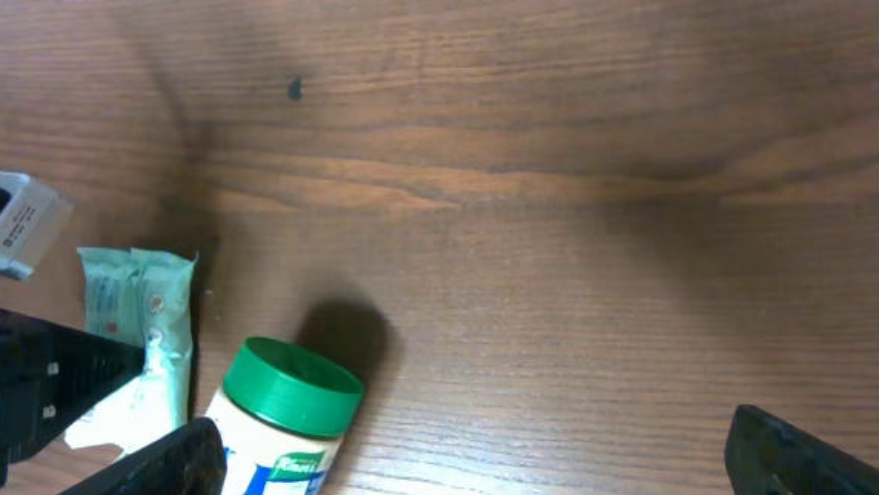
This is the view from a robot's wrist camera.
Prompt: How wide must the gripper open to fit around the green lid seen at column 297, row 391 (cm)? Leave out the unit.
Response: 6.3

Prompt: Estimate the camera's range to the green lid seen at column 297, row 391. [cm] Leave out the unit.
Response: 22.7

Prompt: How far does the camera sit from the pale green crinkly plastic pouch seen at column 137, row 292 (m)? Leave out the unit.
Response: 0.293

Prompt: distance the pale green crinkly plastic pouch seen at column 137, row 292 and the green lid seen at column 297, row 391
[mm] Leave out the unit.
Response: 141

